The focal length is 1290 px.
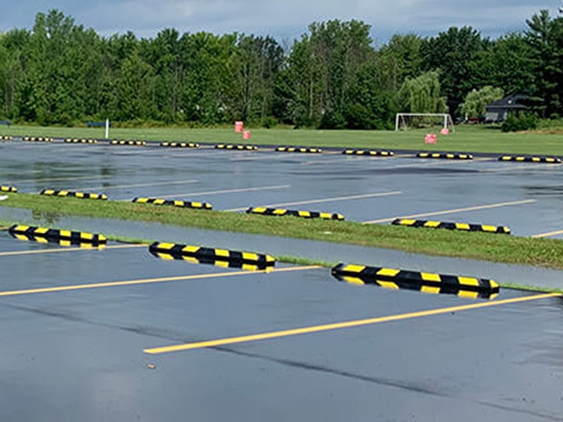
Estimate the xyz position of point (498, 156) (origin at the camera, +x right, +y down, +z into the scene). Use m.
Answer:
(7.55, -1.92, 46.13)

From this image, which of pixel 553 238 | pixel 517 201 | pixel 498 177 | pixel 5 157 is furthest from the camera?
pixel 5 157

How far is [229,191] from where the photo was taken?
1124 inches

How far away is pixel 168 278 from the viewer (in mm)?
14197

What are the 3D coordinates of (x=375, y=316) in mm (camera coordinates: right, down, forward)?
(860, 974, 11988)

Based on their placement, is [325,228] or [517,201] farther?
[517,201]

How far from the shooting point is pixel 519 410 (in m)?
8.47

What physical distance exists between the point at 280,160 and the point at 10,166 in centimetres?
981

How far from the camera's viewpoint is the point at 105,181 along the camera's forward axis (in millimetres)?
31173

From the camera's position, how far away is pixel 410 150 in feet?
171

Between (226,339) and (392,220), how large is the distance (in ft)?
38.7

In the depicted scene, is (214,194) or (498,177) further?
(498,177)

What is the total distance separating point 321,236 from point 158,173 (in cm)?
1627

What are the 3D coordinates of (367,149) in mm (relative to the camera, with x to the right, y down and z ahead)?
(3431, -2466, 52382)

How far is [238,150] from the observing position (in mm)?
50796

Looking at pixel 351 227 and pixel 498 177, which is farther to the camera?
pixel 498 177

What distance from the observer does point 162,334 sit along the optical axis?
10.7m

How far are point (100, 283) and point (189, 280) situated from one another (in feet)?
3.33

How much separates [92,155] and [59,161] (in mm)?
4721

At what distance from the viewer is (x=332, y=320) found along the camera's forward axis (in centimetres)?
1169

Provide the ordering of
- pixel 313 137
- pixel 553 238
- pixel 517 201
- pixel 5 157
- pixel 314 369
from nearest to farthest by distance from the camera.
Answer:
pixel 314 369 → pixel 553 238 → pixel 517 201 → pixel 5 157 → pixel 313 137

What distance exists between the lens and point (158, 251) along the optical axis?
16.5m

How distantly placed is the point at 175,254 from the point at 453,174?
20513 millimetres
